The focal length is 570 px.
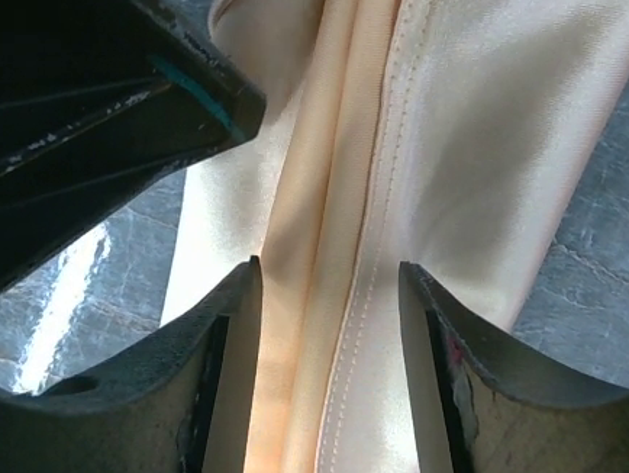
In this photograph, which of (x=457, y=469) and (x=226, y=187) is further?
(x=226, y=187)

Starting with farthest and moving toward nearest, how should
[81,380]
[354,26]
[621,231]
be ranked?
[621,231] > [354,26] > [81,380]

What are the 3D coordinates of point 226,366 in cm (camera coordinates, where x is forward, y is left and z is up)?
(9.9, 1.5, -2.2)

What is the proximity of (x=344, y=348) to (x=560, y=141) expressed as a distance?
0.258 ft

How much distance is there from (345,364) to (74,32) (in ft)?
0.371

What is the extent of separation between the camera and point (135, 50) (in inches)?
3.62

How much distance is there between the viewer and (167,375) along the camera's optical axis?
80 millimetres

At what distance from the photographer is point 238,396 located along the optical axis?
11.2cm

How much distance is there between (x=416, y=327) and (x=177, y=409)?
0.057 meters

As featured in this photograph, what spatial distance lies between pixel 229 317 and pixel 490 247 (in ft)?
0.248

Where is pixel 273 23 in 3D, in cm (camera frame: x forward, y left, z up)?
(13.3, 1.0, 5.1)

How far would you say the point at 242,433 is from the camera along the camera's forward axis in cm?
11.9

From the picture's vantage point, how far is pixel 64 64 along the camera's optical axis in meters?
0.084

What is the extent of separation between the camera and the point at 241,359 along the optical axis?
115 millimetres

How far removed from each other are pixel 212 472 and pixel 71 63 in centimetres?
6.6

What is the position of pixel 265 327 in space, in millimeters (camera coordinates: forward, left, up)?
(168, 14, -26)

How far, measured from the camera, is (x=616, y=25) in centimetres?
12.0

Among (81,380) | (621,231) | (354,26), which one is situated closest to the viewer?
(81,380)

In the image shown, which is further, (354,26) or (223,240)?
(223,240)

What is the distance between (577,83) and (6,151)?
0.117 meters

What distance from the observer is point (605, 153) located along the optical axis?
0.469ft

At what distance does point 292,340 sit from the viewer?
16.8cm

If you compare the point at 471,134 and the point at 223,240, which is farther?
the point at 223,240
